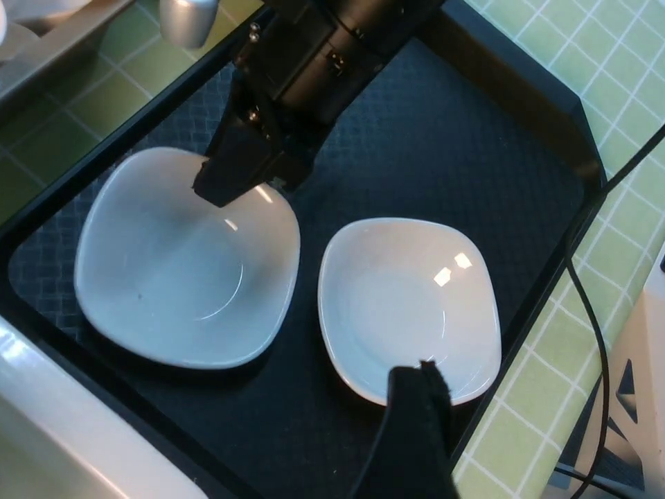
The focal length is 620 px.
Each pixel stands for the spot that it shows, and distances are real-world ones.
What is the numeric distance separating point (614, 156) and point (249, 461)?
405 millimetres

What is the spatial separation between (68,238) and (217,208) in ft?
0.309

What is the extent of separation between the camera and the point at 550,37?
587 mm

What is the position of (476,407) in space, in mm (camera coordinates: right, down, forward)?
(98, 107, 424)

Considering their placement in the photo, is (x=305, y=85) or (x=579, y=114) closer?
(x=305, y=85)

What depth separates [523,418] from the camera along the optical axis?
43.6cm

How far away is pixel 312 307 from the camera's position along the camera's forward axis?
419 mm

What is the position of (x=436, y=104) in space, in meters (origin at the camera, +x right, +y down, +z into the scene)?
(0.085, -0.118, 0.514)

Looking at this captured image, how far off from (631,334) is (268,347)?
0.312m

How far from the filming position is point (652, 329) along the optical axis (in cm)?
51.3

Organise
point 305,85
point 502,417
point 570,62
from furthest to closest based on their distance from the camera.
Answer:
point 570,62
point 502,417
point 305,85

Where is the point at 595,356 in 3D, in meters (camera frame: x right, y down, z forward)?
(0.197, 0.081, 0.472)

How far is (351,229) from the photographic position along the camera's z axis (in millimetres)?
424

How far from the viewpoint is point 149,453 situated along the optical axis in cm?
22.7

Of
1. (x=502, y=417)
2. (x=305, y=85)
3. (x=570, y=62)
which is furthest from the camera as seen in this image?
(x=570, y=62)

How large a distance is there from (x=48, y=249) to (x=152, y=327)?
0.267 ft

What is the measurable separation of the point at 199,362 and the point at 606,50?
0.484 meters

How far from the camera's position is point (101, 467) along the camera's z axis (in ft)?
0.725

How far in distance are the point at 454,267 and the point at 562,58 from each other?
26.0 centimetres

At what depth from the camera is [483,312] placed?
1.428 ft

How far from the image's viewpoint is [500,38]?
0.516 m

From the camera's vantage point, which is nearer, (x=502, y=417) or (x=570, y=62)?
(x=502, y=417)
